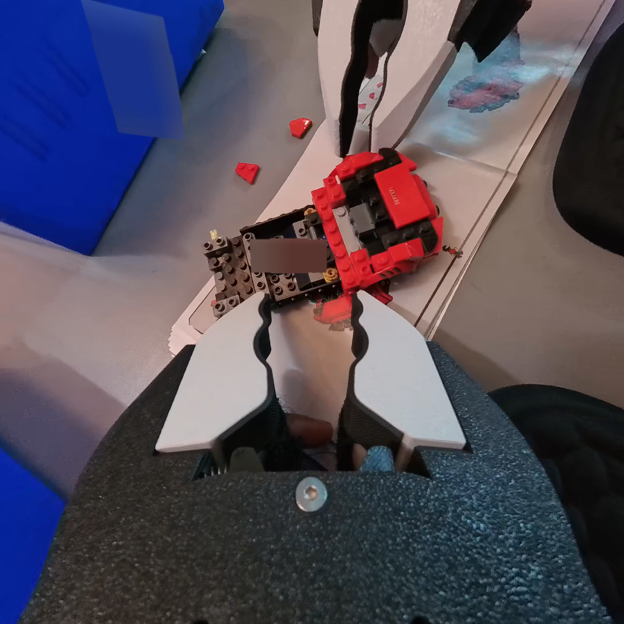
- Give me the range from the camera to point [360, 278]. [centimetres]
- ~13.1 cm
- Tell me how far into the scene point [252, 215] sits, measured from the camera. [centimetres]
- ~18.1 cm
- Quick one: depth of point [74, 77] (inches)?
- ~6.0 in
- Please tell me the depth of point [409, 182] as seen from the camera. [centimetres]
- ~12.8 cm
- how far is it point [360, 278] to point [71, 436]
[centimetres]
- ~18.9 cm
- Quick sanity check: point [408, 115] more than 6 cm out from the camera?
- yes
